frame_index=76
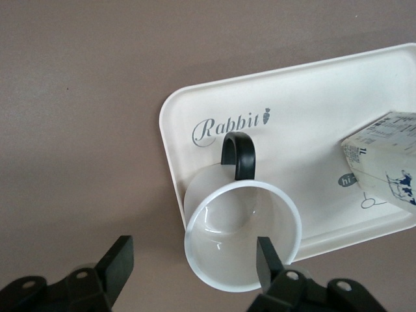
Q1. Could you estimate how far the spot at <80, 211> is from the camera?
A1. about 26.2 centimeters

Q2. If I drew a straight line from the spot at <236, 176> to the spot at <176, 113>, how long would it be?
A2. about 9.6 centimeters

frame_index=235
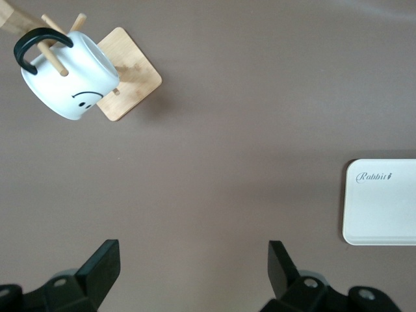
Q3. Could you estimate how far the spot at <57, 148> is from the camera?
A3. about 62.2 centimeters

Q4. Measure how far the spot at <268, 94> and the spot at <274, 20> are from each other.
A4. about 17.0 centimeters

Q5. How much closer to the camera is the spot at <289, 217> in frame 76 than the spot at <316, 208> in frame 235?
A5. 42.1 centimeters

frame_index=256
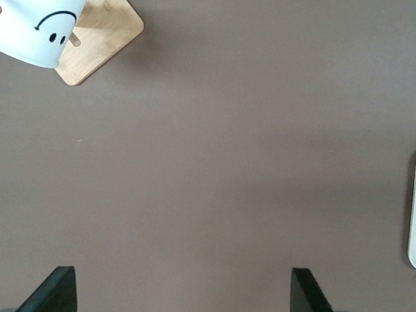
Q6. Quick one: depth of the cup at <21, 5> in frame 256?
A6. about 30.2 centimeters

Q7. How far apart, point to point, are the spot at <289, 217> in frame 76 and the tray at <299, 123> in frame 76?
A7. about 11.3 centimeters

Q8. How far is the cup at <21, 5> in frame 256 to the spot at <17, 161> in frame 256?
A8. about 38.8 centimeters

